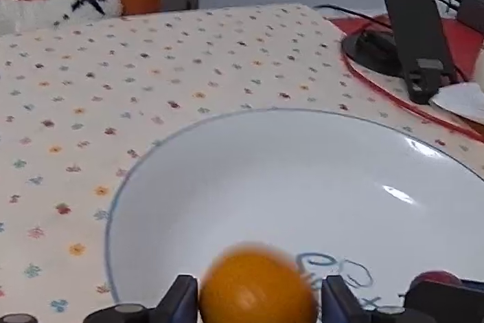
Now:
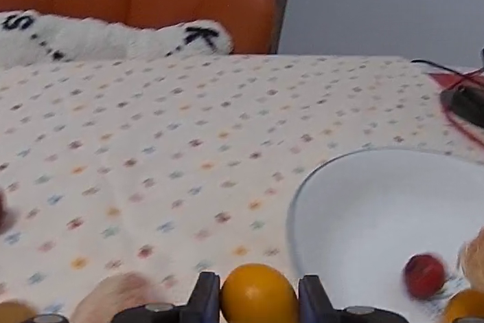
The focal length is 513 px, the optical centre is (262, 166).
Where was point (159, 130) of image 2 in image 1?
[11, 114]
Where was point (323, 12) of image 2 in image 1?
out of view
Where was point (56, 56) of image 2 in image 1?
out of view
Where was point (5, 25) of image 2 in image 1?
out of view
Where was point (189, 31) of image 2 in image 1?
out of view
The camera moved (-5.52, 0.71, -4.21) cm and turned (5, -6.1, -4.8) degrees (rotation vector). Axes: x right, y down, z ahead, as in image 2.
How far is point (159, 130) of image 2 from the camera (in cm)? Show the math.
Match in image 1: (11, 114)
Lens distortion: too large to triangulate
Depth ≈ 37.4 cm
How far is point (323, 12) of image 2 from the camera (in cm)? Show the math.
Match in image 1: out of view, so can't triangulate
Depth ≈ 161.6 cm
